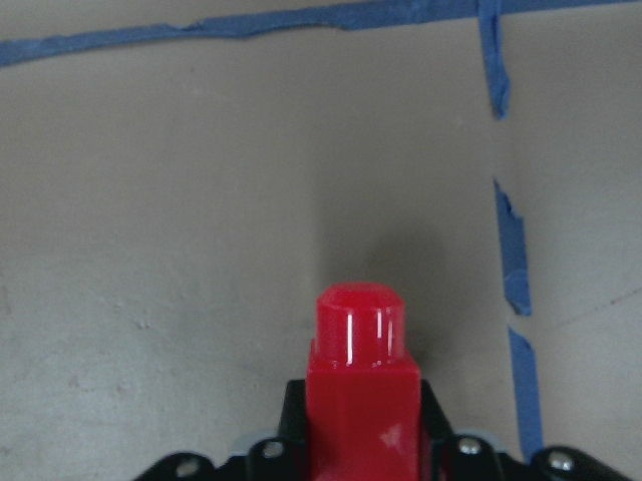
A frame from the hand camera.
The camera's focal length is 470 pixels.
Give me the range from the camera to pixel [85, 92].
17.2 centimetres
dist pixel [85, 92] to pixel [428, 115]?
12.9 centimetres
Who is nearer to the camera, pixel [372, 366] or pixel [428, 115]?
pixel [372, 366]
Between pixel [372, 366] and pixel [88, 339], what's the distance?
11.4 centimetres
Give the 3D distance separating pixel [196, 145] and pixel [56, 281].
7.4 centimetres
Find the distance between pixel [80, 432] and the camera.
18.1 centimetres
